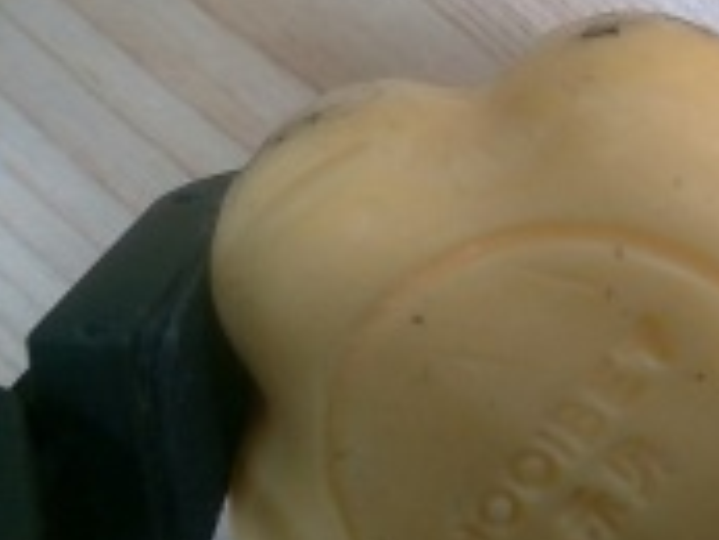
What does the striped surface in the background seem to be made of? Wood, or a wood-look material
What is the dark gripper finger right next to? A rounded, yellowish object
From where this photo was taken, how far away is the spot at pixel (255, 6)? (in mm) 121 mm
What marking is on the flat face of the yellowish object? It has raised or pressed lettering inside a curved, circular outline.
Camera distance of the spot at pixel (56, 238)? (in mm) 133 mm
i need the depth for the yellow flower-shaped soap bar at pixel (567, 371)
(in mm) 60 mm
